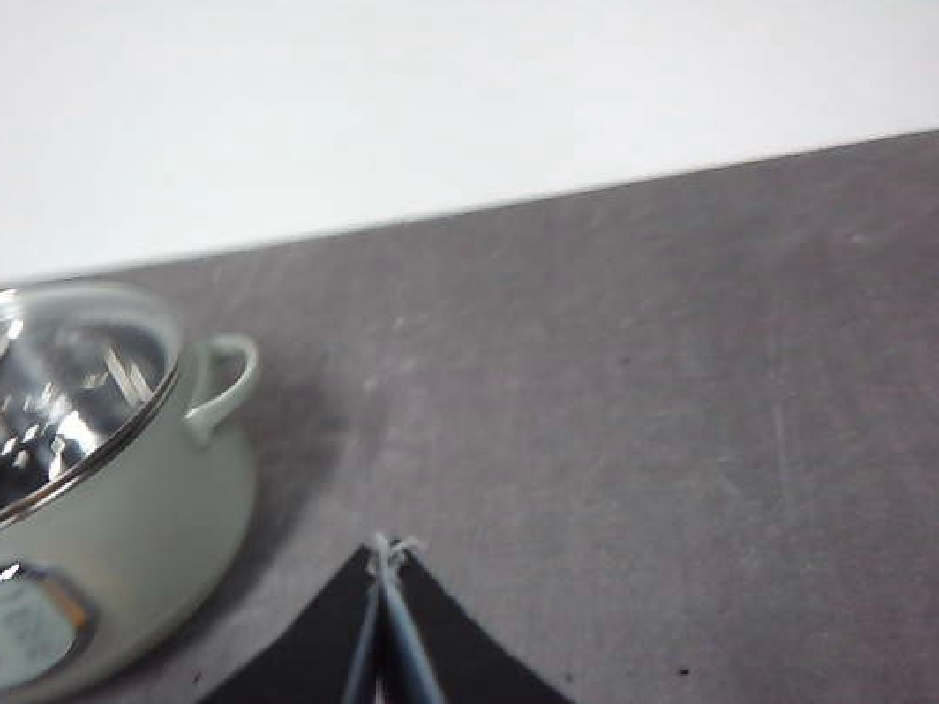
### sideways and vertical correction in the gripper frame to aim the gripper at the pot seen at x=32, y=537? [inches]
left 6.3 in; down 4.3 in

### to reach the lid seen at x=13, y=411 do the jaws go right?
nope

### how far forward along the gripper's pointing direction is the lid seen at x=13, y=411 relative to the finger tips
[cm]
36.1 cm

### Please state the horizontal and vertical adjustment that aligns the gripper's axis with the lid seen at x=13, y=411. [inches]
left 9.4 in; down 4.5 in

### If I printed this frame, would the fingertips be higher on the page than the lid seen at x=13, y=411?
nope

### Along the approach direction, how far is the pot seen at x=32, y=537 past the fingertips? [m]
0.197 m

